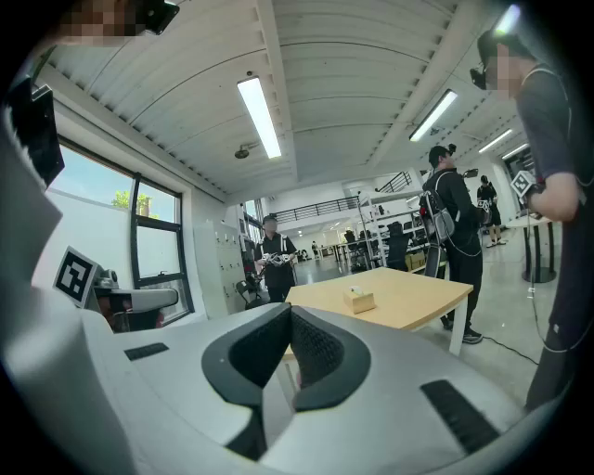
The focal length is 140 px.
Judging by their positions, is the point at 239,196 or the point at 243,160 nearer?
the point at 243,160

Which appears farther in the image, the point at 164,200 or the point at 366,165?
the point at 366,165

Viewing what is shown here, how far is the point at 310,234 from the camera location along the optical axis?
5.195 m

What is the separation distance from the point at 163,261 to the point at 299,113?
2849 mm

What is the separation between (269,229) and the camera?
5.729ft

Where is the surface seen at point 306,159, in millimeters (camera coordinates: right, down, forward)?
(242, -1527, 2560)

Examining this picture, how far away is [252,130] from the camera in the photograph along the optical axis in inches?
63.39

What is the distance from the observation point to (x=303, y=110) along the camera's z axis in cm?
146.3

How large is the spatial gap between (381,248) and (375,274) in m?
1.574

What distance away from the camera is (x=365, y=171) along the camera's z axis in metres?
3.016

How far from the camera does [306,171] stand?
9.871ft

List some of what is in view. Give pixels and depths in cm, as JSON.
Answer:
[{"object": "tissue box", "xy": [358, 299], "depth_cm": 59.2}, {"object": "table", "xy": [408, 301], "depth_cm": 52.2}]

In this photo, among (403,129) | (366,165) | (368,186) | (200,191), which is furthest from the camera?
(368,186)

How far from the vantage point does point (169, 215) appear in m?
1.921

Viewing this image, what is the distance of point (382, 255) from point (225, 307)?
9.363ft

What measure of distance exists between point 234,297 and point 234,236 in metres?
1.139

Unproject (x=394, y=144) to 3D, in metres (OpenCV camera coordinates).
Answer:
(2.096, -1.928, 2.252)

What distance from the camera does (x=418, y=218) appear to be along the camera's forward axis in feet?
8.264
